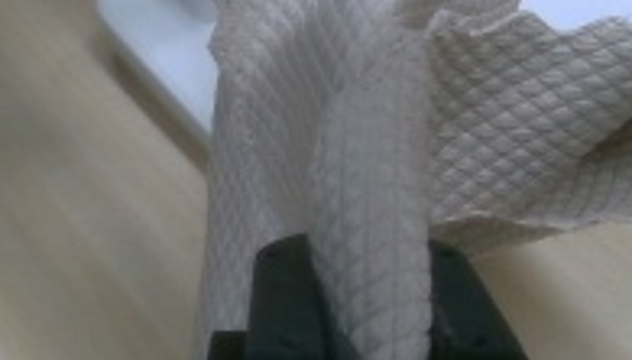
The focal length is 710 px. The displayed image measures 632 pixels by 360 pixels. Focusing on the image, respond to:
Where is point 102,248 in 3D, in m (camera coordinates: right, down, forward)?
(-0.056, 0.018, 0.182)

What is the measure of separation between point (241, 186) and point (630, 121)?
5.9 cm

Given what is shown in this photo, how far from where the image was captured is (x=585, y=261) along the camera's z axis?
17.7 centimetres

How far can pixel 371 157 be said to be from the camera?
85 mm

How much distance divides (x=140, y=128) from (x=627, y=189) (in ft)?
0.443

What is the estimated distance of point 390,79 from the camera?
3.52 inches

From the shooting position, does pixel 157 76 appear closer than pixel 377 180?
No

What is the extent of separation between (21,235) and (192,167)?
1.94 inches

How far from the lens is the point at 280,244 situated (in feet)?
0.316

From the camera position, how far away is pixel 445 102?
0.104 meters

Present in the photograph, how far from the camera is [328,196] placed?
0.086 m

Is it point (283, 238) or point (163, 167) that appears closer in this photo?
point (283, 238)

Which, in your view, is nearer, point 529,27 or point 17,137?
point 529,27

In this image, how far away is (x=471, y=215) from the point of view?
0.375 ft

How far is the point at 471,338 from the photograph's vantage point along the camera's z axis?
0.247ft

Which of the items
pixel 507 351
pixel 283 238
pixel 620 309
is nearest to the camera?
pixel 507 351

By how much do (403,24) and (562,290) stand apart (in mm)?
103

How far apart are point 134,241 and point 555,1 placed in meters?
0.135

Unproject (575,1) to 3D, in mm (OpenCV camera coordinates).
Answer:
(73, -50, 207)

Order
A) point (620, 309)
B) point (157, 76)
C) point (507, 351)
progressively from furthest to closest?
point (157, 76) → point (620, 309) → point (507, 351)

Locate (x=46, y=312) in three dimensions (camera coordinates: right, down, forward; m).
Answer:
(-0.068, 0.033, 0.172)

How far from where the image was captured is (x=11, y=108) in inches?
8.27

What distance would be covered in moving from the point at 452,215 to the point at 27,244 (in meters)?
0.121
